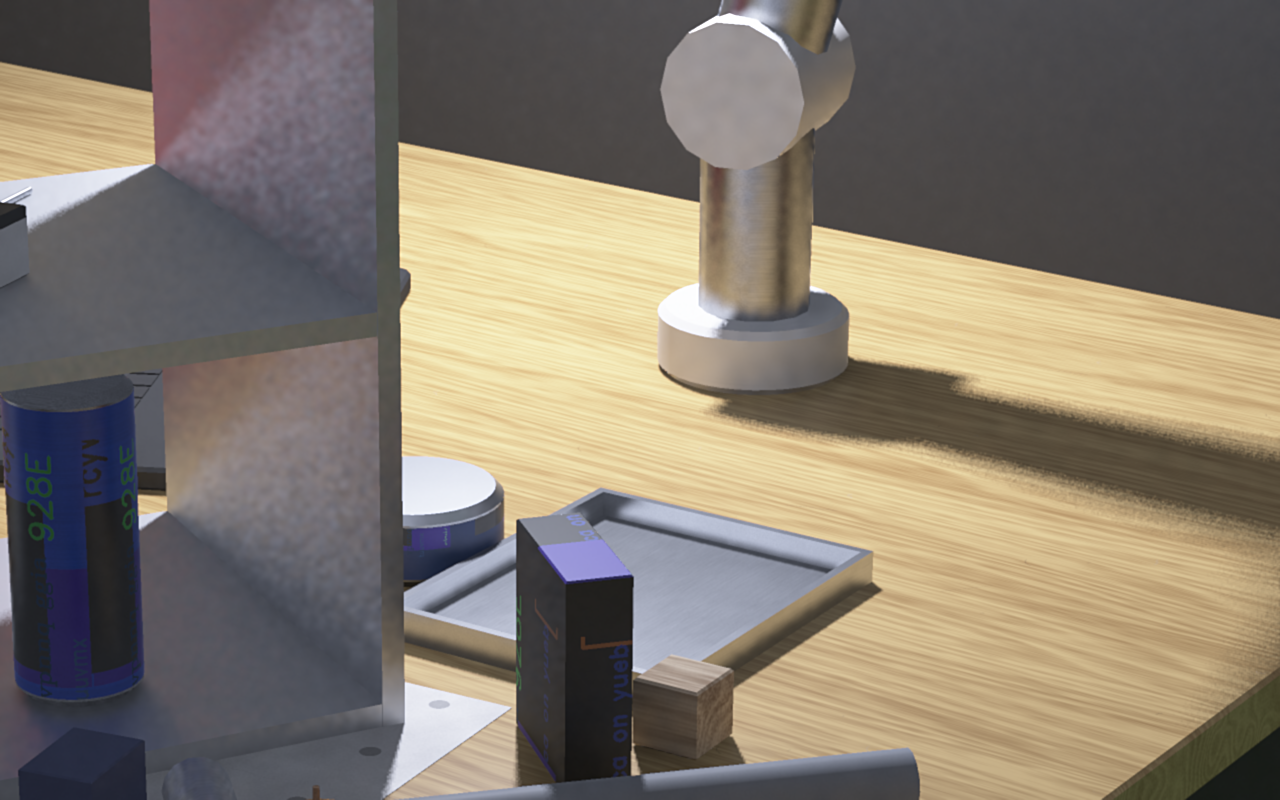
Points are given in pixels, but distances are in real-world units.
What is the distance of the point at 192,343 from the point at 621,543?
33.8cm

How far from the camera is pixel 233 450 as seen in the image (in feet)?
5.03

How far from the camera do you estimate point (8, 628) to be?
1488mm

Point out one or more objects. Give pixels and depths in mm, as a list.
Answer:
- box [573, 648]: 1341 mm

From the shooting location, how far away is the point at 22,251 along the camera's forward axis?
139.7cm

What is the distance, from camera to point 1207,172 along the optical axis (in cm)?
196.2

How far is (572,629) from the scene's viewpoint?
133.8 centimetres

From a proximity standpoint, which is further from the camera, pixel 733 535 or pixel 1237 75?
pixel 1237 75

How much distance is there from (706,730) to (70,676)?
25.9 cm

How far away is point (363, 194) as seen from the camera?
1357mm

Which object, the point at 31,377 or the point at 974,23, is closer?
the point at 31,377

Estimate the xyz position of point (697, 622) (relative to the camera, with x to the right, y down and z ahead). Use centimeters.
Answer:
(2.5, 9.8, 152.2)

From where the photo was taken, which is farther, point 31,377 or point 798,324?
point 798,324

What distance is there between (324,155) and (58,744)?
0.861 ft

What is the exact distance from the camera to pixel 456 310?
1.96 metres

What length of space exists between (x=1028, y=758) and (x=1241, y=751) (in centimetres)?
12.1

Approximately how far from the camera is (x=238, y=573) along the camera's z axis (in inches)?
60.99

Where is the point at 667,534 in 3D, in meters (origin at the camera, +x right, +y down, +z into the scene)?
(0.013, 0.063, 1.623)
